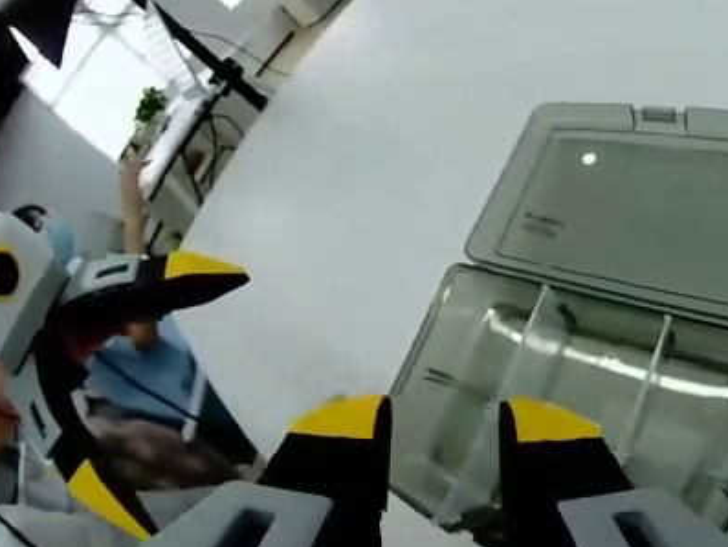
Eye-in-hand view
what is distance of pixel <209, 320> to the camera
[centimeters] 46.1 centimeters
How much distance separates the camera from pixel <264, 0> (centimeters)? 398.1 centimeters
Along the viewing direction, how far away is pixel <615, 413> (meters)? 0.143 meters
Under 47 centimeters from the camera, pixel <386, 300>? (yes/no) Yes
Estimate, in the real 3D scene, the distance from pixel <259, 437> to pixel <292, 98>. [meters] 0.547 meters
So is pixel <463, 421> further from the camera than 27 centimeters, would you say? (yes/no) No
